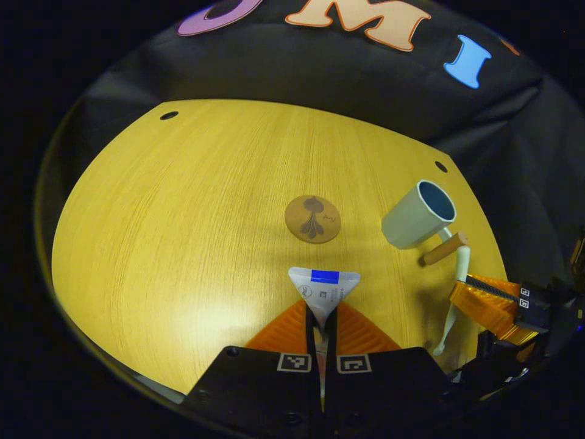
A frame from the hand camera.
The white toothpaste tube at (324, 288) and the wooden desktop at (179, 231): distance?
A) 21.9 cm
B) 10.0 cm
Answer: A) 21.9 cm
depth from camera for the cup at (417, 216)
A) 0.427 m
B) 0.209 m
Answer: B) 0.209 m
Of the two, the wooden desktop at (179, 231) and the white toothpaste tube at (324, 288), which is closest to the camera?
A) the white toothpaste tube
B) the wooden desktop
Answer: A) the white toothpaste tube
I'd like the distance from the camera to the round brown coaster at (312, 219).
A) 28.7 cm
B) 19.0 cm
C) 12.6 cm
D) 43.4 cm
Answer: A) 28.7 cm
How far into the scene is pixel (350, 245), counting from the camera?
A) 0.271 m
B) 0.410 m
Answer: A) 0.271 m
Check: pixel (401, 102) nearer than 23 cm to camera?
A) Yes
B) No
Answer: B) No
